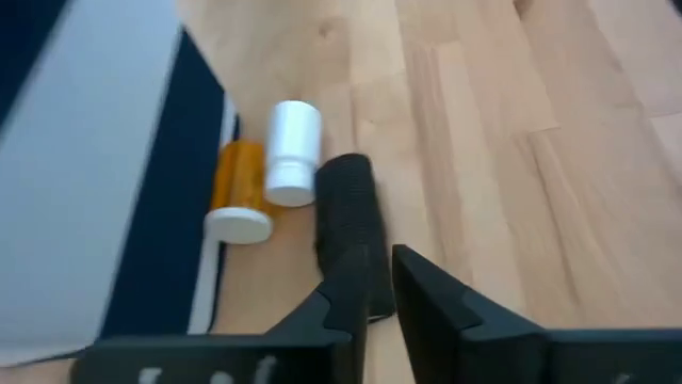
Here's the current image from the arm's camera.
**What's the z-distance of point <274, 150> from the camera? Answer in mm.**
247 mm

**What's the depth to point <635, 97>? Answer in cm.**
23.0 cm

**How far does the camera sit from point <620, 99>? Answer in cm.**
23.2 cm

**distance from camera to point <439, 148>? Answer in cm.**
25.5 cm

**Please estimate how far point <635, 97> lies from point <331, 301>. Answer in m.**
0.271 m

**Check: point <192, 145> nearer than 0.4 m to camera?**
yep

